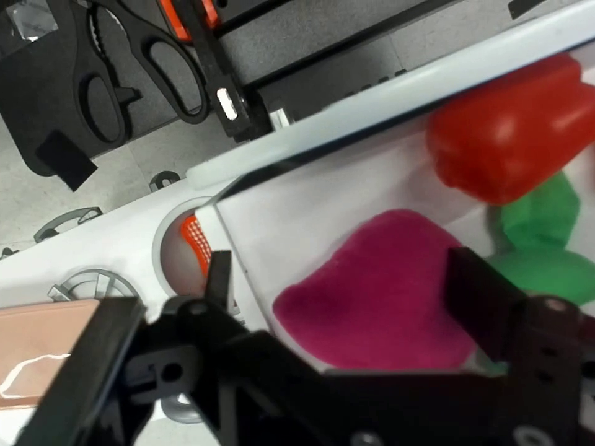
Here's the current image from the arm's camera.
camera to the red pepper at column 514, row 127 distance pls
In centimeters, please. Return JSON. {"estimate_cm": 14}
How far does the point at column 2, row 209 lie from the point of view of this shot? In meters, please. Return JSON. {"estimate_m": 1.07}
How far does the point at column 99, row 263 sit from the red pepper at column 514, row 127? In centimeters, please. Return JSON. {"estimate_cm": 58}
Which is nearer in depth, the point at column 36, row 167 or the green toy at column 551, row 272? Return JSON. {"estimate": "green toy at column 551, row 272"}
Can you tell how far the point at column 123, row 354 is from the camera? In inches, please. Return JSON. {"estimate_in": 4}
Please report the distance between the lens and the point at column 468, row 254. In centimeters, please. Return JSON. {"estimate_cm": 16}
